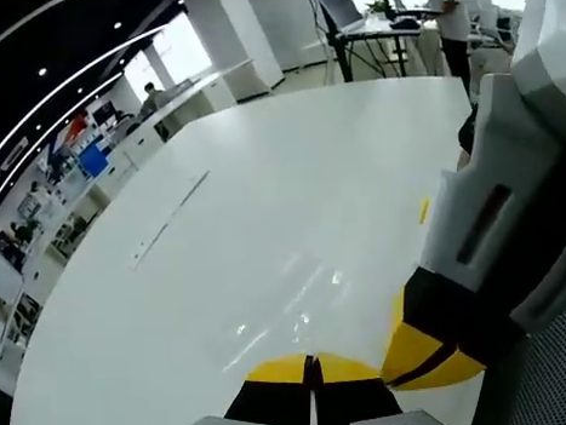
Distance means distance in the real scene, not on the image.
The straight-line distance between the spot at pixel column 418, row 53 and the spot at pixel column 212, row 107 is 2467 mm.
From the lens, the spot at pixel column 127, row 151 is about 2109 mm away.
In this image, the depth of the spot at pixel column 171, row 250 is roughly 447 mm.
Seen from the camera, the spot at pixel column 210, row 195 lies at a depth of 527 mm.
